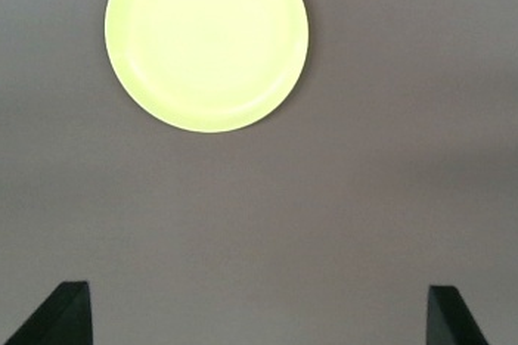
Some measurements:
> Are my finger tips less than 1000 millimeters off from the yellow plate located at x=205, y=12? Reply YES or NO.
YES
